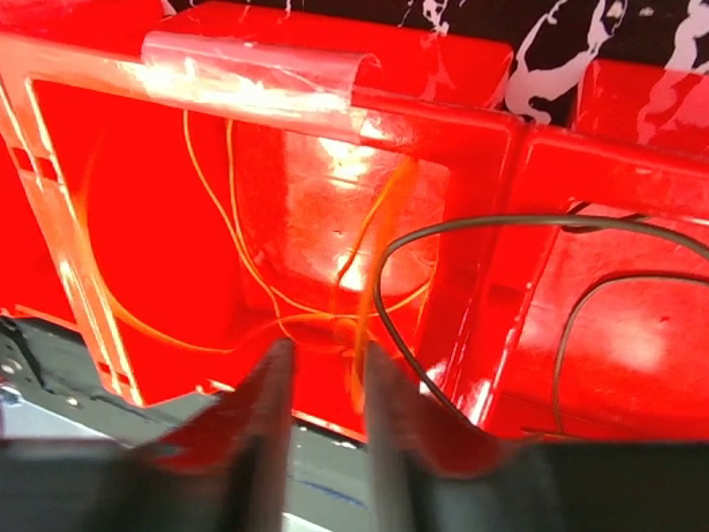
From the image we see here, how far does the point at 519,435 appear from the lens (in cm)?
21.8

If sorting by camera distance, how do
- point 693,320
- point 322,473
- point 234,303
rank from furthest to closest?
point 322,473 → point 234,303 → point 693,320

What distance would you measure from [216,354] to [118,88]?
0.516 ft

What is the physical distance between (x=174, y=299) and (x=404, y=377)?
4.78 inches

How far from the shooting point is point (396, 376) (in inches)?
4.44

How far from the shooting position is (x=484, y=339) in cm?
11.6

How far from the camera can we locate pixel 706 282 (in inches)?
6.65

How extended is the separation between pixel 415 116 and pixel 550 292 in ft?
0.40

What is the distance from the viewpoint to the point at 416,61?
13.7 cm

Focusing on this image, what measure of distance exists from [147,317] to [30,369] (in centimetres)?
29.7

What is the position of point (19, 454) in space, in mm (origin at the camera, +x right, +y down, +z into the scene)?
(-22, 12, 33)

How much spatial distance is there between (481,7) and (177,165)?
0.358 feet

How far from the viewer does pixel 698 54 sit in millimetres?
139

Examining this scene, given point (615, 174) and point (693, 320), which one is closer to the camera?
point (615, 174)

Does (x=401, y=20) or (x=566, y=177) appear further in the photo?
(x=401, y=20)

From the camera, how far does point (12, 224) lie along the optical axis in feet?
0.86

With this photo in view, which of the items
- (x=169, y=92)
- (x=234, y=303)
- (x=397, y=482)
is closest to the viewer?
(x=397, y=482)

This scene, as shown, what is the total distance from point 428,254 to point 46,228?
131 mm

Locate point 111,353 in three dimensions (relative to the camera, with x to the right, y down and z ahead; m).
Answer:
(-0.088, 0.031, 0.186)

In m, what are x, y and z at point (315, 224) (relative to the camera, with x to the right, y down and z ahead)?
(-0.016, -0.017, 0.216)

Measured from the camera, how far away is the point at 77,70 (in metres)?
0.11

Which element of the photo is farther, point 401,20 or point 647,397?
point 647,397

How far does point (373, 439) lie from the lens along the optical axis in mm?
117
